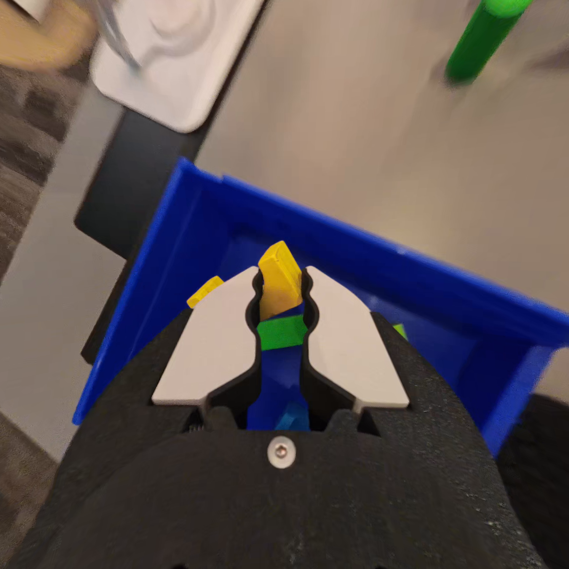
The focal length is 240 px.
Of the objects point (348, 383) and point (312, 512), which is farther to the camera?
point (348, 383)

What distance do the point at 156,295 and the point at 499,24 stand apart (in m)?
0.330

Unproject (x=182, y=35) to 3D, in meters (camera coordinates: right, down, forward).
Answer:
(-0.114, -0.277, 0.266)

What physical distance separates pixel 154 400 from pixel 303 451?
1.59 inches

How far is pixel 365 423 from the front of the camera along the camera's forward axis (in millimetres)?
62

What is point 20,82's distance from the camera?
1239mm

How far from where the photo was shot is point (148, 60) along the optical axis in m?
0.279

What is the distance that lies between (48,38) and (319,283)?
8.57 inches

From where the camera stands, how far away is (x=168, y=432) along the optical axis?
5.6 centimetres

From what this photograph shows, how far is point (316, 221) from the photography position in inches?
5.93

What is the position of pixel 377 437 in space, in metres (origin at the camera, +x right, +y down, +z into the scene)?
(0.020, 0.034, 0.052)

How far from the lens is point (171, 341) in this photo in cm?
7.9

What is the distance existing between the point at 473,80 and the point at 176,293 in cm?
33.9

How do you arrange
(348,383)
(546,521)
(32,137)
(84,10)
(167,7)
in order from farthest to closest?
(32,137) → (167,7) → (546,521) → (84,10) → (348,383)

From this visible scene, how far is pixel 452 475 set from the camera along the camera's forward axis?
0.050 meters

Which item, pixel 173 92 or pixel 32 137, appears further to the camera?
pixel 32 137

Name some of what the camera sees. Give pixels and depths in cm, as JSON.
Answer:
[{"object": "yellow arch", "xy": [280, 277], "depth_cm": 12.1}]

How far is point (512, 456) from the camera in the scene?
20.1cm
